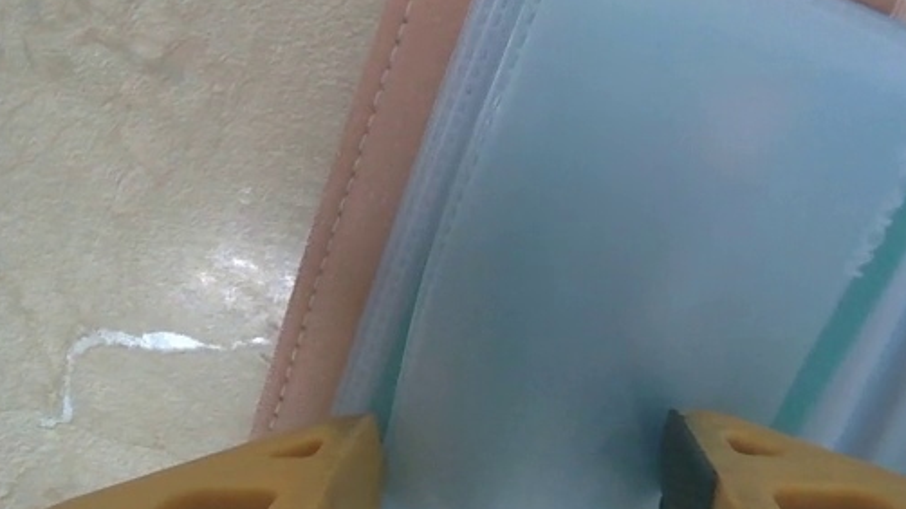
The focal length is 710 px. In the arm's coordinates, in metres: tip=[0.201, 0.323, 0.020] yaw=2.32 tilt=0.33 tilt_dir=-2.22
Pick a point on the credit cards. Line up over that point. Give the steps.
Credit cards: pixel (706, 230)
Spot straight below the gripper: (526, 445)
Offset right in the image: about 0.021 m
Offset up in the image: about 0.030 m
Image right, in the arm's axes = (cos(yaw), sin(yaw)) = (cos(2.32), sin(2.32)) = (-0.681, 0.732)
Image up, in the arm's axes = (-sin(yaw), cos(yaw)) = (-0.732, -0.681)
Move = offset right * image right + offset up * image up = 0.021 * (-0.681, 0.732) + 0.030 * (-0.732, -0.681) = (-0.036, -0.005) m
New position = tip + move = (0.201, 0.323) + (-0.036, -0.005) = (0.165, 0.318) m
Distance to move = sqrt((-0.036)^2 + (-0.005)^2) = 0.036 m
Lined up to begin with (within 0.02 m)? 0.036 >= 0.02, so no
